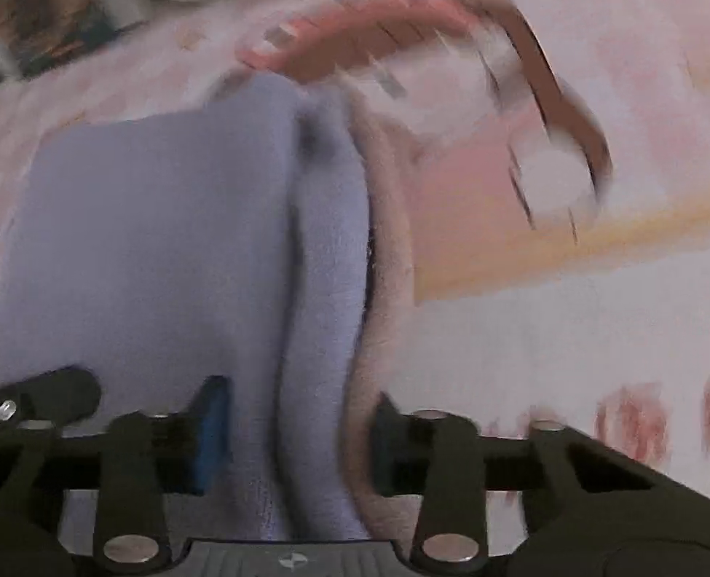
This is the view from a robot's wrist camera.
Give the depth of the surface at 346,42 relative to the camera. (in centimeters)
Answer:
Roughly 28.5 centimeters.
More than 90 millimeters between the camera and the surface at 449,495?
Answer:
Nope.
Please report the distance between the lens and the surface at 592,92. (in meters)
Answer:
Roughly 0.214 meters.
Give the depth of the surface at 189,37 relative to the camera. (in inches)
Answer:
Roughly 13.9 inches.
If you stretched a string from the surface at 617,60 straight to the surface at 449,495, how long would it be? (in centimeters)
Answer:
Roughly 22.6 centimeters.
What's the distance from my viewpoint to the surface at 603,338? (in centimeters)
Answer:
Roughly 16.9 centimeters.
